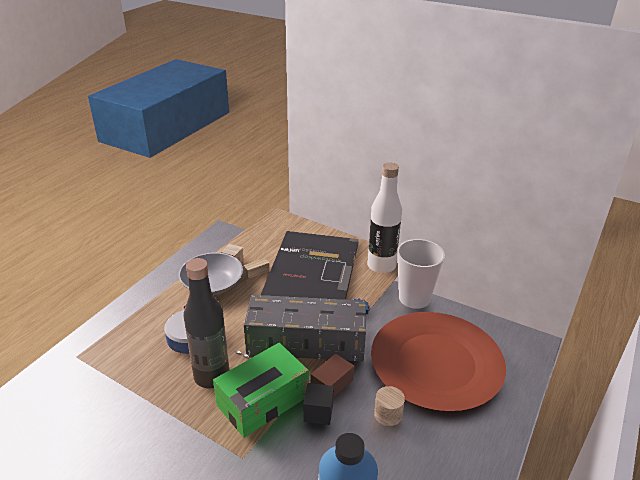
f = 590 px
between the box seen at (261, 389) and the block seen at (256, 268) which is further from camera the block
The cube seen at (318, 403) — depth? 882 millimeters
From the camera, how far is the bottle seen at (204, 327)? 878 millimeters
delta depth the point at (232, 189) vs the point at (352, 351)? 2185 millimeters
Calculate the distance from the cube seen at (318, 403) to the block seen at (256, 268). 378 millimeters
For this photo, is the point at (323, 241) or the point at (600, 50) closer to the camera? the point at (600, 50)
